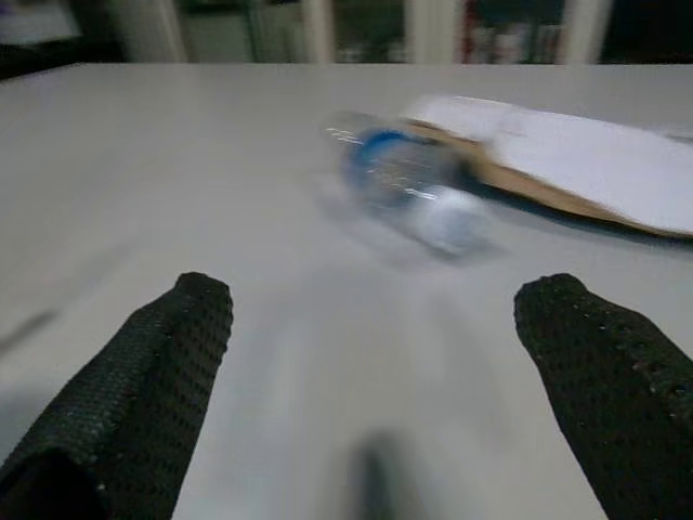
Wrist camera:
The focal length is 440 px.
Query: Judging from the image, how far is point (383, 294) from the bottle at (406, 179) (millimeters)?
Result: 83 millimeters.
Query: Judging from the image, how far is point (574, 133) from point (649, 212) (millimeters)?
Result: 92 millimeters.
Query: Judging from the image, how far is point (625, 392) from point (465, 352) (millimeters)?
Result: 117 millimeters.
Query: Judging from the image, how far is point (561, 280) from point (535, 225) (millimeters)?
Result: 189 millimeters.
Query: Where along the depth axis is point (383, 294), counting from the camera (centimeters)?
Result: 22.3 centimeters.
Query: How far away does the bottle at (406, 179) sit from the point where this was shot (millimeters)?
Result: 270 millimeters.
